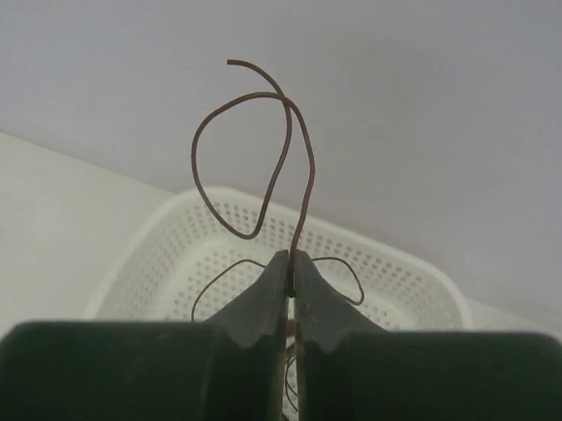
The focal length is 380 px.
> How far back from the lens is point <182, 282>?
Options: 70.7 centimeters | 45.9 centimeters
45.9 centimeters
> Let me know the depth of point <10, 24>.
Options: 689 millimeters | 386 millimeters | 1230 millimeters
386 millimeters
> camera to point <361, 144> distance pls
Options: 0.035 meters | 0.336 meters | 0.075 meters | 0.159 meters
0.336 meters
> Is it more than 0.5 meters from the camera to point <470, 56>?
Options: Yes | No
No
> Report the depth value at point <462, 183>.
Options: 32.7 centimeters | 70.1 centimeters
32.7 centimeters
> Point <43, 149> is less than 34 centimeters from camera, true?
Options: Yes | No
No
